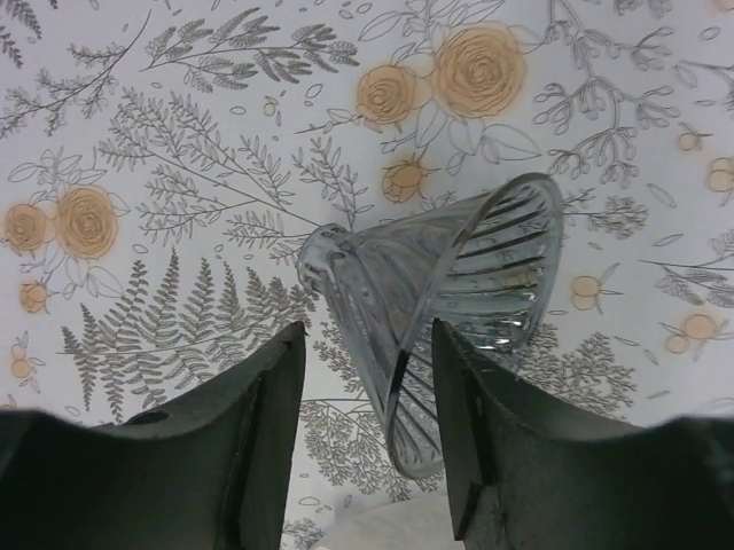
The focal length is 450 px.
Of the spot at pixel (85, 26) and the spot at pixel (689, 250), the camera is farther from the spot at pixel (85, 26).
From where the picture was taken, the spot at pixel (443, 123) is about 19.9cm away.
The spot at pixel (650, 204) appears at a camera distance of 18.5cm.
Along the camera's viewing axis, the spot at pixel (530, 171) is 19.3cm out.
